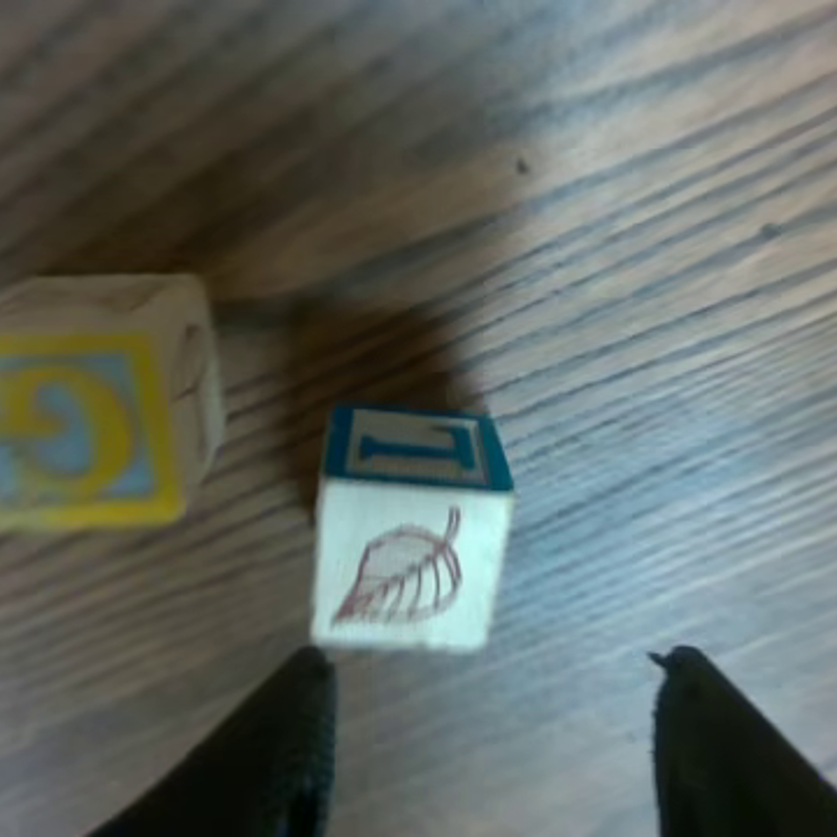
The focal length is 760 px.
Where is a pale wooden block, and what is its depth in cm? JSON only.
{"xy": [419, 487], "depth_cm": 11.0}
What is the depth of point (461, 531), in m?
0.111
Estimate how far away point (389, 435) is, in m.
0.125
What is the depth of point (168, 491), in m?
0.107
